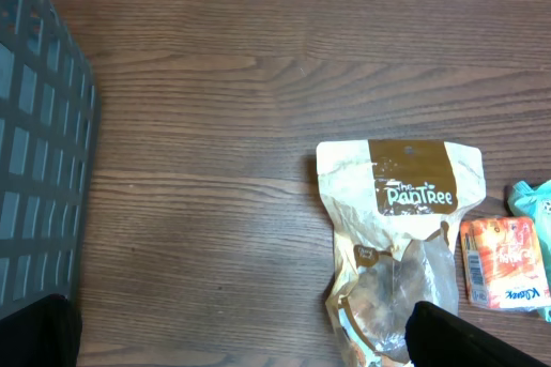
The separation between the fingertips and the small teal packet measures 34 centimetres.
